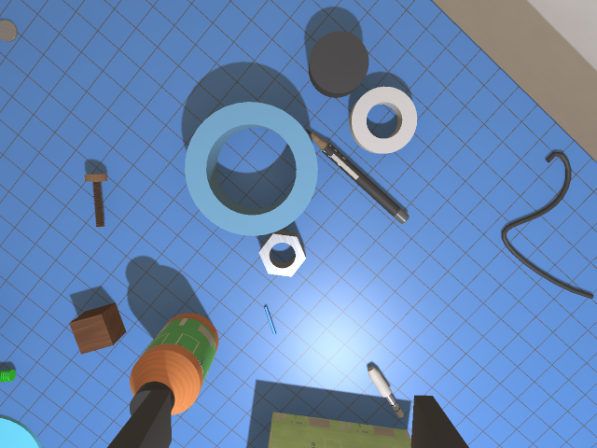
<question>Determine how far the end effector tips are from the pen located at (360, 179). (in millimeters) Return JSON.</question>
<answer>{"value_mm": 291}</answer>
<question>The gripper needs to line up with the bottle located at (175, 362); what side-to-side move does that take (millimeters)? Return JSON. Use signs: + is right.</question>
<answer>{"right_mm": -96}</answer>
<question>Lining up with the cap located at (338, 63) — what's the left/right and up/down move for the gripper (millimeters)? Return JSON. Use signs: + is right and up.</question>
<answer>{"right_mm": 36, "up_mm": 166}</answer>
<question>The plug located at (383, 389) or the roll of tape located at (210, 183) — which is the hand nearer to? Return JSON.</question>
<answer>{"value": "roll of tape"}</answer>
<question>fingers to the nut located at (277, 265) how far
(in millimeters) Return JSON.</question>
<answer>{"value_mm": 276}</answer>
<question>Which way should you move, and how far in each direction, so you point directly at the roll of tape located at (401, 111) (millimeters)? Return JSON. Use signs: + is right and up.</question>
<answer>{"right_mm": 94, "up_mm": 129}</answer>
